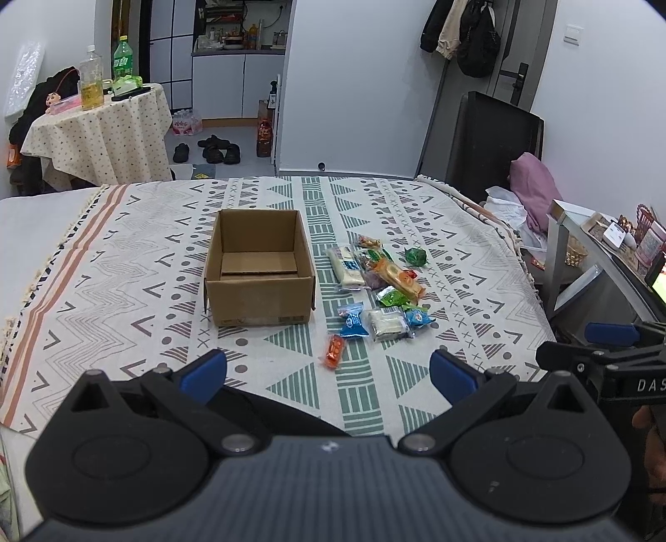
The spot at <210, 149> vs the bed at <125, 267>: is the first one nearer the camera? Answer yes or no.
no
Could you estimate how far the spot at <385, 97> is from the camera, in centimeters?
159.7 centimeters
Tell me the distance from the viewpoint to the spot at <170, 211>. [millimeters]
708 millimeters
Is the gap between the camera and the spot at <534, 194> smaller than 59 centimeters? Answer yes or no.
no
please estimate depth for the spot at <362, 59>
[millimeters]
1417 millimeters
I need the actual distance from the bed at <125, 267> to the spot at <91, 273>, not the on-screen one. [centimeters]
8.7 centimeters
